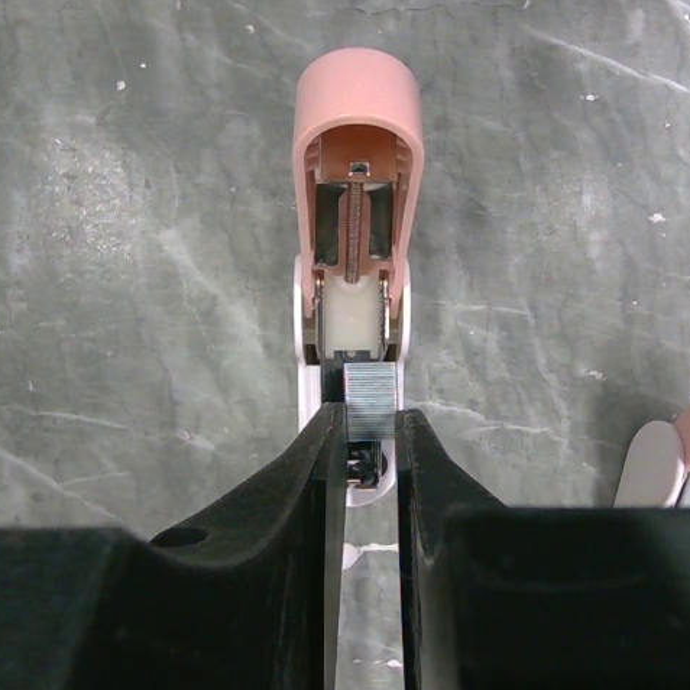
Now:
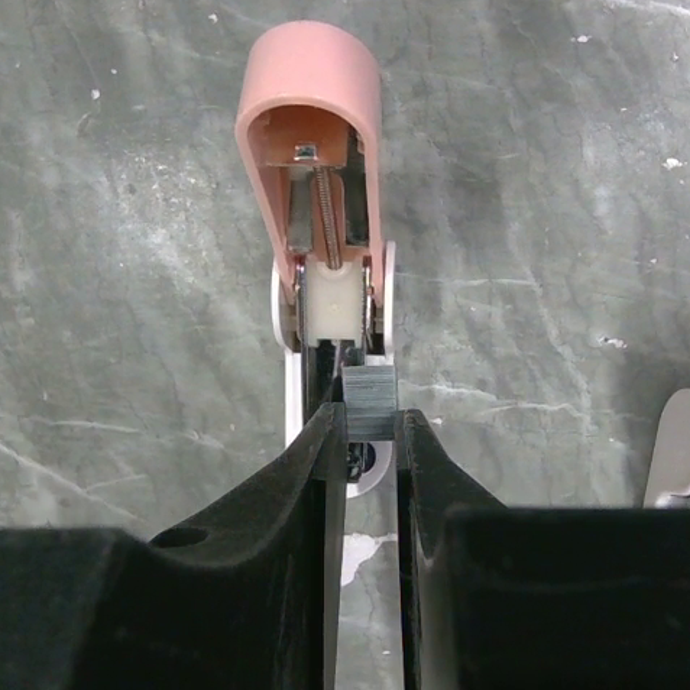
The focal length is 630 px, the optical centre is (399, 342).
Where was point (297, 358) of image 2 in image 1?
[312, 370]
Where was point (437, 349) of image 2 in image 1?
[434, 367]
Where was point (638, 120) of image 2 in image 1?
[631, 176]
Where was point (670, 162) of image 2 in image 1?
[655, 217]
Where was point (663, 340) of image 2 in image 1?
[637, 375]
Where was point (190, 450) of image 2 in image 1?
[179, 450]
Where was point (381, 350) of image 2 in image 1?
[395, 359]
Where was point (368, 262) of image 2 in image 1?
[386, 276]
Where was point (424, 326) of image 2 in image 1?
[424, 344]
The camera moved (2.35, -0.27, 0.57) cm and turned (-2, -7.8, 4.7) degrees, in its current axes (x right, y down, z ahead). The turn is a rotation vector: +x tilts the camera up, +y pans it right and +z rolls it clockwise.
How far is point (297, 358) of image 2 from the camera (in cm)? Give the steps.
In image 1: (312, 370)
Lens distortion: small
Corrected for the turn = (312, 370) rotated by (2, 7.8, -4.7) degrees = (400, 351)
Disparity in x = 400 − 297 = 103 px
Pixels from centre = 400 − 399 = 1 px
Depth = (focal length × move right − pixels from centre × move ahead) ÷ disparity = (630 × 2.35 − 1 × 0.57) ÷ 103 = (1480.5 − 0.57) ÷ 103 = 1479.93 ÷ 103 = 14.4 cm
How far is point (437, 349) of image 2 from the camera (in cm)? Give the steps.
In image 1: (434, 367)
Lens distortion: small
Corrected for the turn = (434, 367) rotated by (2, 7.8, -4.7) degrees = (522, 339)
Disparity in x = 522 − 437 = 85 px
Pixels from centre = 522 − 399 = 123 px
Depth = (focal length × move right − pixels from centre × move ahead) ÷ disparity = (630 × 2.35 − 123 × 0.57) ÷ 85 = (1480.5 − 70.11) ÷ 85 = 1410.39 ÷ 85 = 16.6 cm
